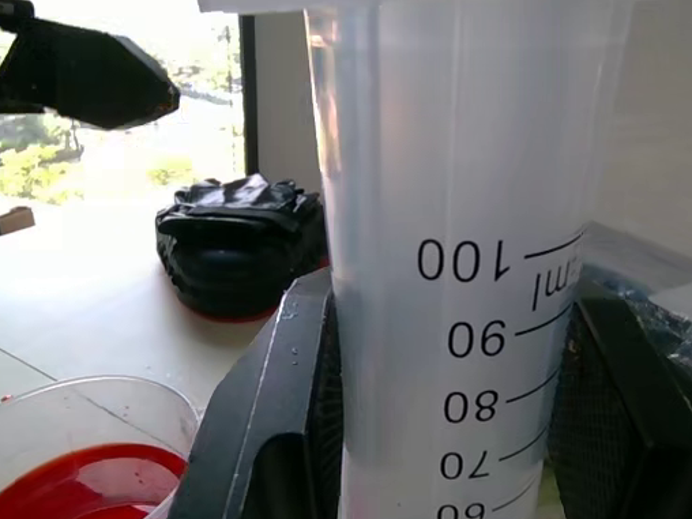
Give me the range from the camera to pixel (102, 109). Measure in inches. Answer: ~6.6 in
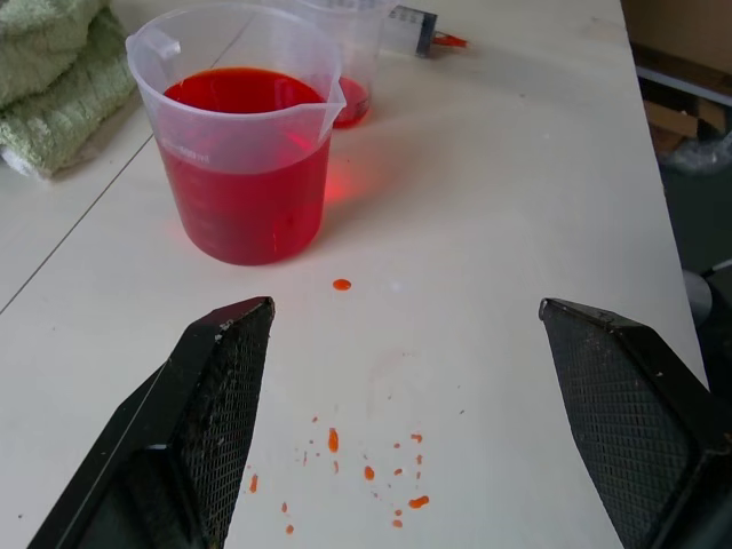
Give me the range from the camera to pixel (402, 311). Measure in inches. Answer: ~10.4 in
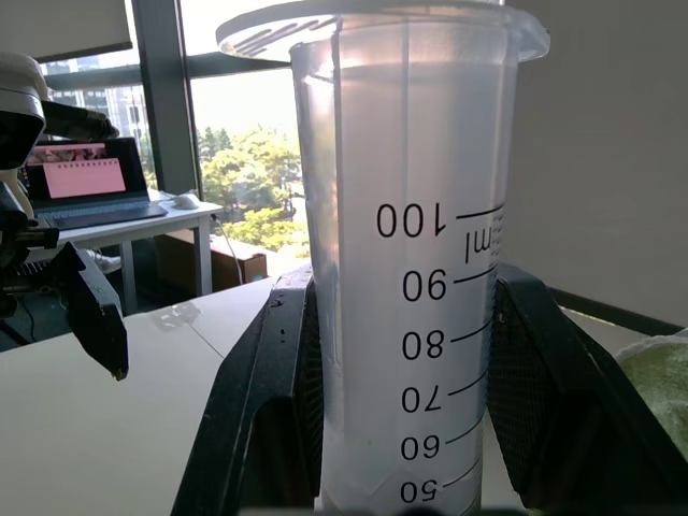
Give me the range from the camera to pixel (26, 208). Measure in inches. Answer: ~8.1 in
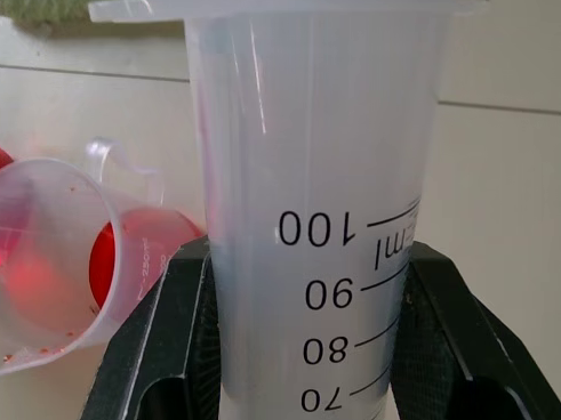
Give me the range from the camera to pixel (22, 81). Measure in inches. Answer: ~12.3 in
